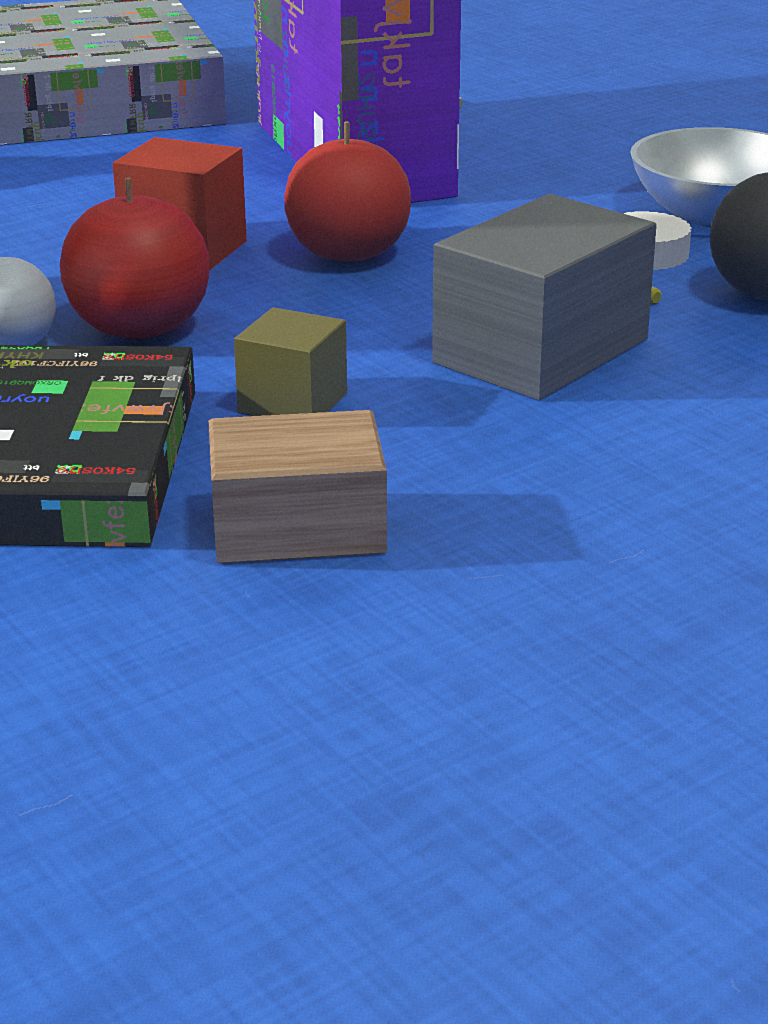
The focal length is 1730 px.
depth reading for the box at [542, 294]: 66.6 centimeters.
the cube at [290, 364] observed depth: 66.0 centimeters.
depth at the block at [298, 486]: 57.0 centimeters.
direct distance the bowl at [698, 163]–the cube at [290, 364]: 33.4 centimeters.
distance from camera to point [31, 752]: 49.5 centimeters.
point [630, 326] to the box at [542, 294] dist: 7.2 centimeters.
